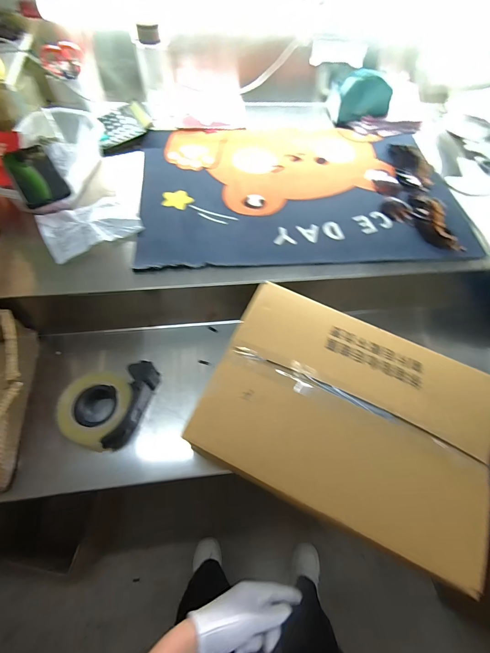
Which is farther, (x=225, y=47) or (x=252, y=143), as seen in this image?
(x=225, y=47)

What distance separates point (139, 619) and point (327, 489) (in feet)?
3.439

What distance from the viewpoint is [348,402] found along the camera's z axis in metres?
0.442

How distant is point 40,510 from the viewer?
3.700 feet

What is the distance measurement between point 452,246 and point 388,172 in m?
0.229

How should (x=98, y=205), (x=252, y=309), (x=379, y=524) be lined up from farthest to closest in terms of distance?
(x=98, y=205)
(x=252, y=309)
(x=379, y=524)

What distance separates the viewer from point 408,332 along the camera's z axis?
834 mm

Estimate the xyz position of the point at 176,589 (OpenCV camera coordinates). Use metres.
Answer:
(-0.232, 0.895, 1.058)

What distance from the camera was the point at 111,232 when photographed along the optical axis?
586 millimetres

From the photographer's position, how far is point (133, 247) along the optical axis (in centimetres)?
59.4

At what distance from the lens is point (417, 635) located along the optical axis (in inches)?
41.71

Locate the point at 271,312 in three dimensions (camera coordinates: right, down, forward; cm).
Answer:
(4.5, -2.4, 51.9)

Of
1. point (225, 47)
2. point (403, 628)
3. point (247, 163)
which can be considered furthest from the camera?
point (403, 628)

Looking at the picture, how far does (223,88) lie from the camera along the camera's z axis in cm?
84.1

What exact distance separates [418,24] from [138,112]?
2.469 feet

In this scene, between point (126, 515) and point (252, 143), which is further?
point (126, 515)

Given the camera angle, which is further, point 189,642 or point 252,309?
point 252,309

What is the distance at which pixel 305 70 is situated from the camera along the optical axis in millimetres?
863

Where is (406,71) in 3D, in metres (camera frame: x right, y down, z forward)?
(0.449, -0.709, 0.864)

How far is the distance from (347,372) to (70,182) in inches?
24.82

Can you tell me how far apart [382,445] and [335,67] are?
0.928m

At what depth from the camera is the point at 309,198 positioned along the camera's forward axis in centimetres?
67.6

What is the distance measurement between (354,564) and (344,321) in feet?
3.687
